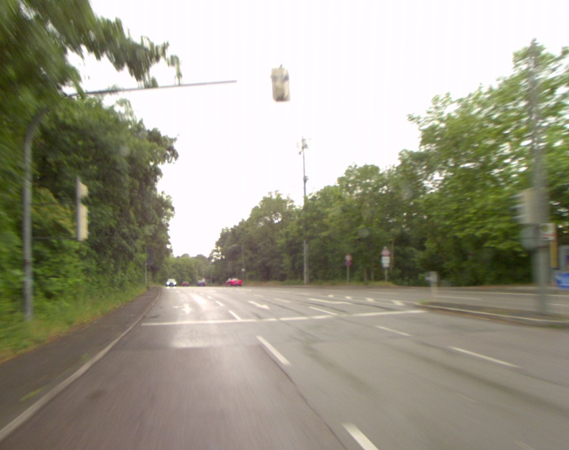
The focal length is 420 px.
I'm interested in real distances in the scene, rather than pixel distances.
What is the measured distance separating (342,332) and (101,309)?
346 inches

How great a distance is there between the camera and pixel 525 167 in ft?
91.3

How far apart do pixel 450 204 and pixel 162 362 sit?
29.1m

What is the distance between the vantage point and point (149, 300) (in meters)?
22.4

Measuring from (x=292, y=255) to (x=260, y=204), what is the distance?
2226 cm

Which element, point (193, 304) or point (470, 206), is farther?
point (470, 206)

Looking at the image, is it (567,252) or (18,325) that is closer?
(18,325)

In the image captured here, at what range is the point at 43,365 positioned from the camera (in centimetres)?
638

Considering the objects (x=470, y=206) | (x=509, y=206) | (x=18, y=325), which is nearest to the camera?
(x=18, y=325)

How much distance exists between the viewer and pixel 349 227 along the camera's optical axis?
42197 millimetres

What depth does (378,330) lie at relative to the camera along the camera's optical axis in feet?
31.8

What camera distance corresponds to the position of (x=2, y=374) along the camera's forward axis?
5671 millimetres

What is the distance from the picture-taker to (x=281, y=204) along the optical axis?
6841 cm

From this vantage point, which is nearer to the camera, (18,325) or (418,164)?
(18,325)

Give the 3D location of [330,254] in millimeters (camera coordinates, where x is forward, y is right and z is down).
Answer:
(48124, 4393, 3494)

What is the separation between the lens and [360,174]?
41411 mm

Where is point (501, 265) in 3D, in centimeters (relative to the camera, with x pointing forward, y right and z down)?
(3209, 1431, 299)

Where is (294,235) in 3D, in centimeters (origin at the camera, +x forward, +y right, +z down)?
(5512, 70, 153)

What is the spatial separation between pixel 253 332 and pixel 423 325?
13.0ft

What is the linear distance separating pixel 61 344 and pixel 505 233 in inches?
1116

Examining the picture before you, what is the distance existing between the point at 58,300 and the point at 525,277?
29.7m

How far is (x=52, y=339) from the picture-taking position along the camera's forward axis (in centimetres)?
847

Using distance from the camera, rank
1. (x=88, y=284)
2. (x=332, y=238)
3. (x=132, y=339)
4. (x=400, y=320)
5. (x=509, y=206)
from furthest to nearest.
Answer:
(x=332, y=238) > (x=509, y=206) > (x=88, y=284) > (x=400, y=320) > (x=132, y=339)
